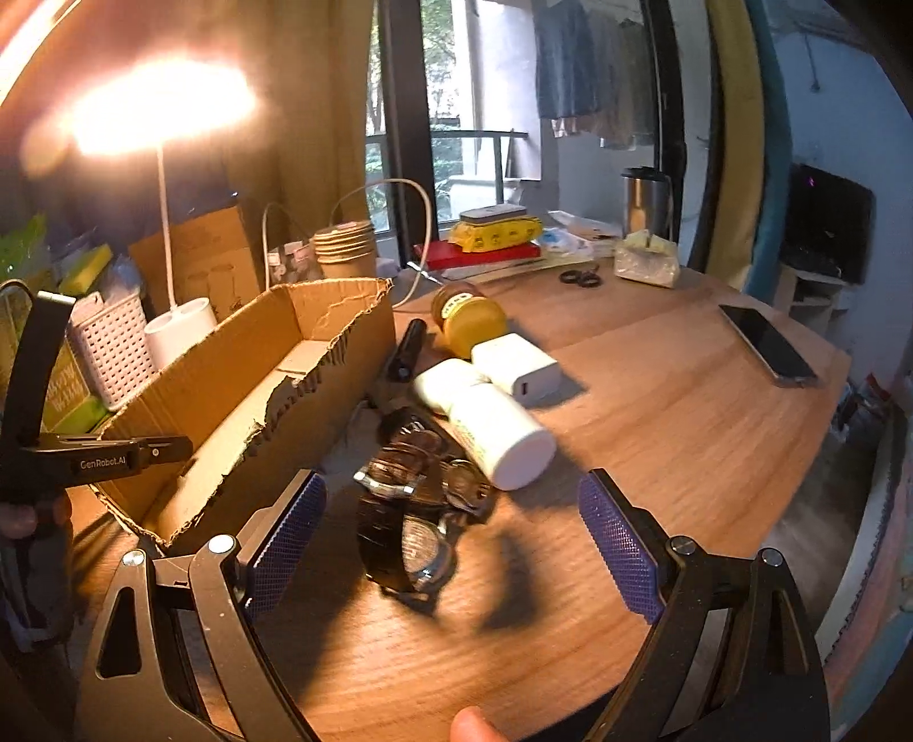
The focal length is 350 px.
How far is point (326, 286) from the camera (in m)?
0.314
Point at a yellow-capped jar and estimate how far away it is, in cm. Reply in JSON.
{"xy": [465, 317], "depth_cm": 29.3}
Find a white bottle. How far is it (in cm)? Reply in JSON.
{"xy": [491, 426], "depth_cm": 18.6}
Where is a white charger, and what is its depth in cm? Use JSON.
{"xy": [517, 371], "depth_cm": 24.5}
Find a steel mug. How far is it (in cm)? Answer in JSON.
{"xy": [645, 200], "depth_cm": 47.1}
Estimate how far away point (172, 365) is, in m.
0.210
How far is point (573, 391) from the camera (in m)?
0.265
